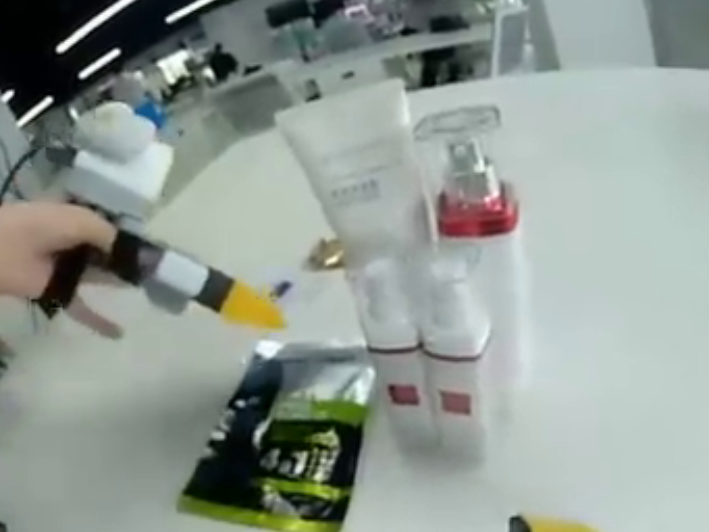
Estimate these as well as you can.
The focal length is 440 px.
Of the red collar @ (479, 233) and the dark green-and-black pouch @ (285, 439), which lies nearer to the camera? the red collar
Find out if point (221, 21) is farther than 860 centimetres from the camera no
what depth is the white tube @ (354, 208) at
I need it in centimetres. 21.0 centimetres
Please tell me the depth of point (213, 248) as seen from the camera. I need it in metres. 0.591 metres
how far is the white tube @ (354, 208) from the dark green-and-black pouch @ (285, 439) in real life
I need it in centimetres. 15.6 centimetres
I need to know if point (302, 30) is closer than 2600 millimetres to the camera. no
